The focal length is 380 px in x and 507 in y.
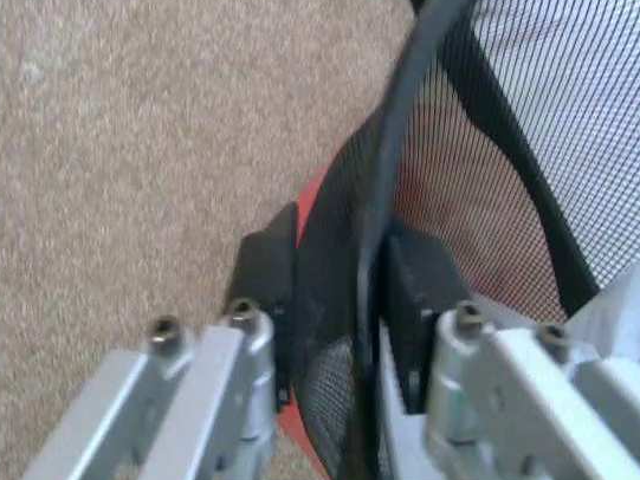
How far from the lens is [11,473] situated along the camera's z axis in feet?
0.873

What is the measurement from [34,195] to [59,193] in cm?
1.7

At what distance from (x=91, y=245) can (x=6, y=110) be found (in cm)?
9.8

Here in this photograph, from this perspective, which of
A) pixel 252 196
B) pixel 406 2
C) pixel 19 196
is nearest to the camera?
pixel 19 196

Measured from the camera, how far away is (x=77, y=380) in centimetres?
28.9

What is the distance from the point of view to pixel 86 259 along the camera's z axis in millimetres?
297

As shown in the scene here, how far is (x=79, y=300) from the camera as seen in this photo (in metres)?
0.293

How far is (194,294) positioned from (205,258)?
2.6 centimetres

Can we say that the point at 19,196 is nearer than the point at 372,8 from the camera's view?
Yes

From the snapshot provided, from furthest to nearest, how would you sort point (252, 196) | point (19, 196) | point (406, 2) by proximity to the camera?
1. point (406, 2)
2. point (252, 196)
3. point (19, 196)

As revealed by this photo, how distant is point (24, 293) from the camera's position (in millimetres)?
278

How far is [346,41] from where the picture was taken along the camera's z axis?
41.2 centimetres

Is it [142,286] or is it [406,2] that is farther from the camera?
[406,2]

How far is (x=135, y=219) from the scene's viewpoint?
1.032ft

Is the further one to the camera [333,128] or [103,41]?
[333,128]

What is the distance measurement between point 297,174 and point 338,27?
13.3 centimetres

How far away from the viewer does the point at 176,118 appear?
33.5 cm

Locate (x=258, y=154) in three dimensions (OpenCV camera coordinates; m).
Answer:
(-0.059, -0.061, 0.364)

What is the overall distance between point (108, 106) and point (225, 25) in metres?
0.122

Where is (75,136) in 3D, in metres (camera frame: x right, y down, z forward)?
(-0.198, -0.063, 0.299)

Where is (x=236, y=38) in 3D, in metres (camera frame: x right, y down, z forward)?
(-0.081, -0.146, 0.364)

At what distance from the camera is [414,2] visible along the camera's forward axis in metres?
0.443

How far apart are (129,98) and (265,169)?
4.97 inches
